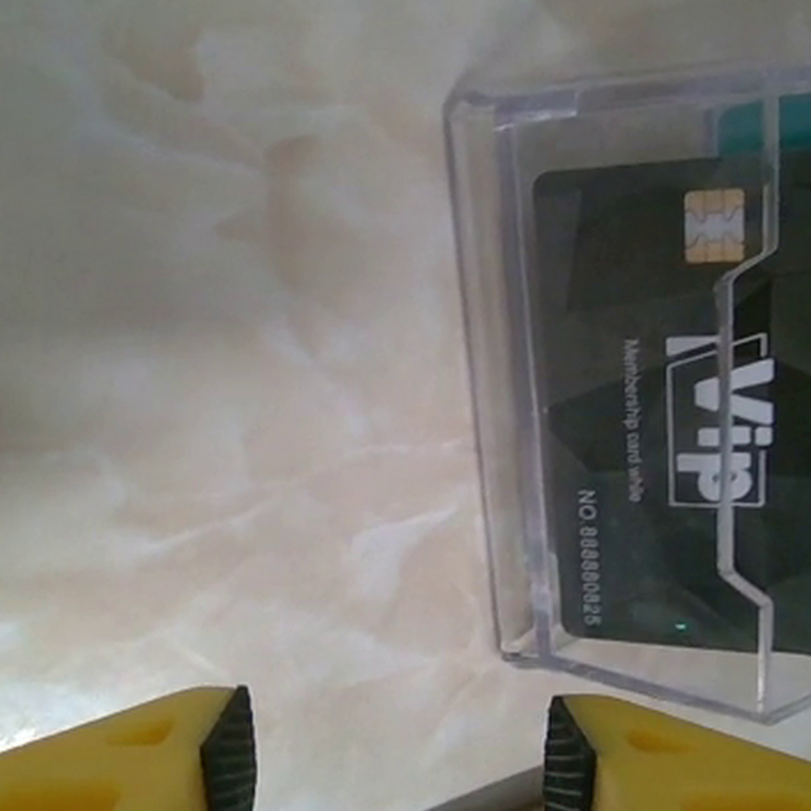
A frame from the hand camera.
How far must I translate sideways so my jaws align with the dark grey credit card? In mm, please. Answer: Right by 37 mm.
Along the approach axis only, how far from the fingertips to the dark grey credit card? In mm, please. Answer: 71 mm.
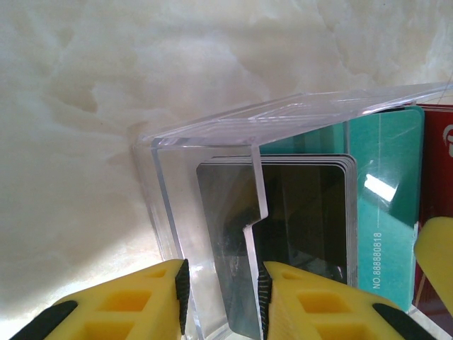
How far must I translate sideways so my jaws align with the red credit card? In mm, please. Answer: Right by 79 mm.
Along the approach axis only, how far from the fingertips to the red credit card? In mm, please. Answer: 19 mm.
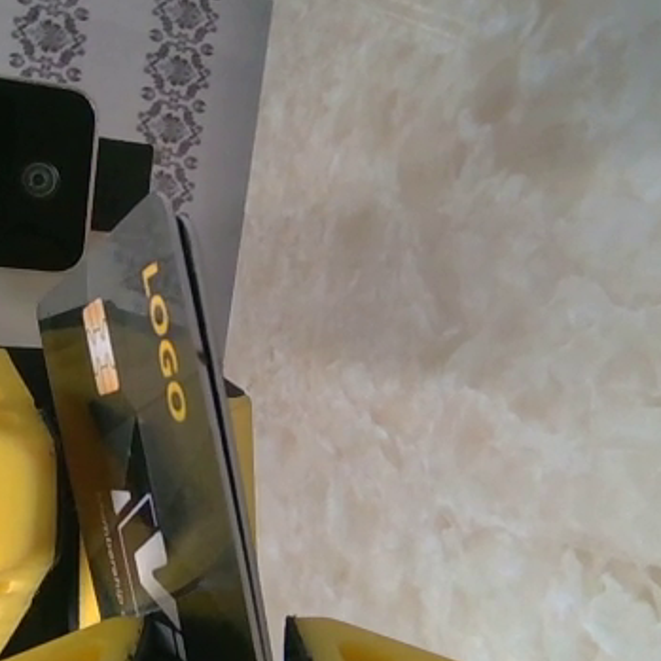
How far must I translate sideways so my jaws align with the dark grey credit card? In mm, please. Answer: Left by 10 mm.
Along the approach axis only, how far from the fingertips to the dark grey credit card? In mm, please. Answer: 7 mm.
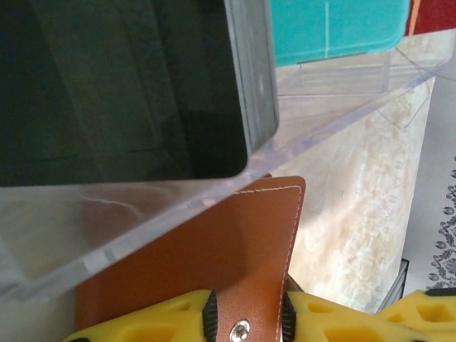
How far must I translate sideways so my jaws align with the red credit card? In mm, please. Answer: Right by 40 mm.
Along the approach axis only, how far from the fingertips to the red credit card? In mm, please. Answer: 10 mm.
